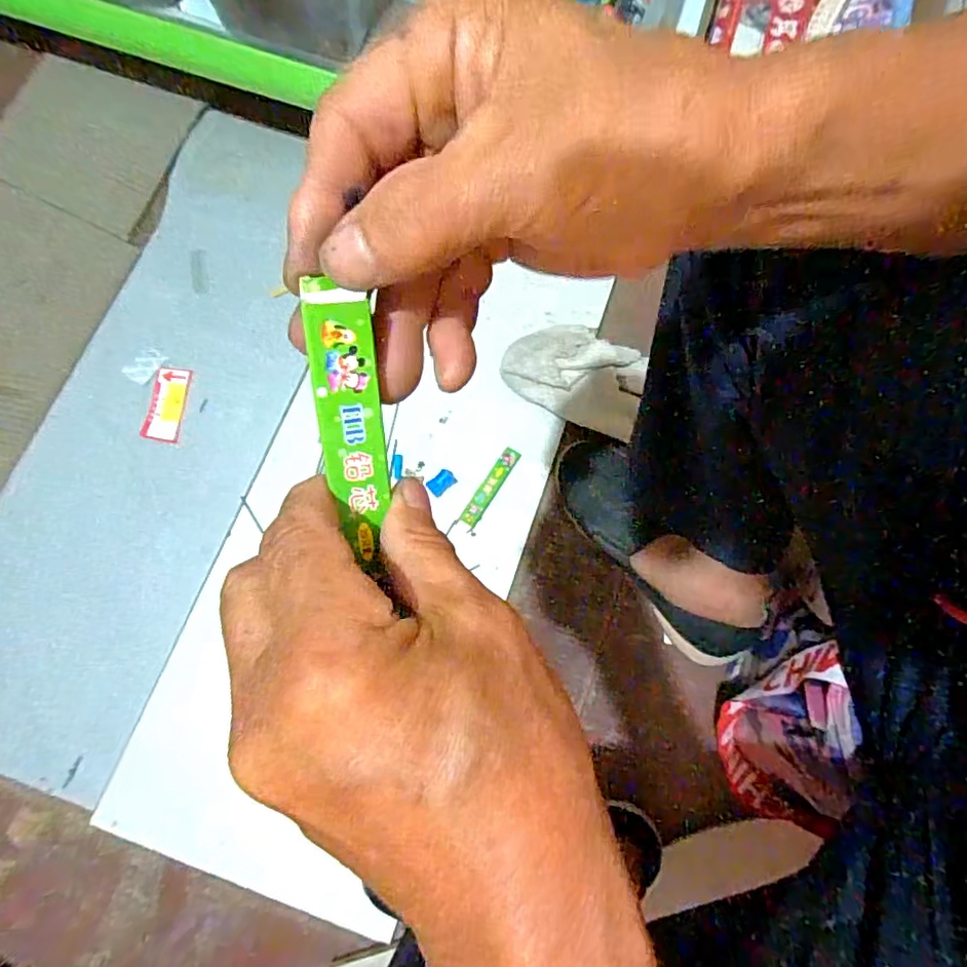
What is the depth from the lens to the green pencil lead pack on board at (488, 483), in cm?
65.9
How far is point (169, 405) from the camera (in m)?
0.672
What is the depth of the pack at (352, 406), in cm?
17.0
